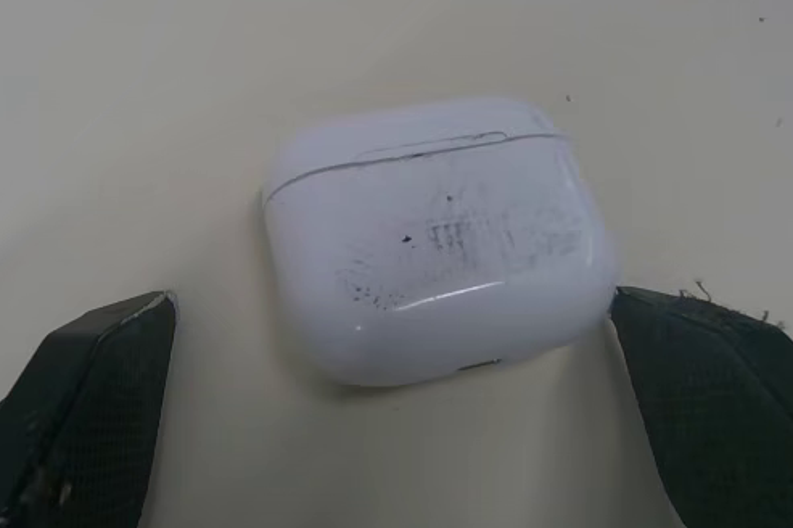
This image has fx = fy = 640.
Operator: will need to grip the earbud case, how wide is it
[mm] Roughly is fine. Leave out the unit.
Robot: 47
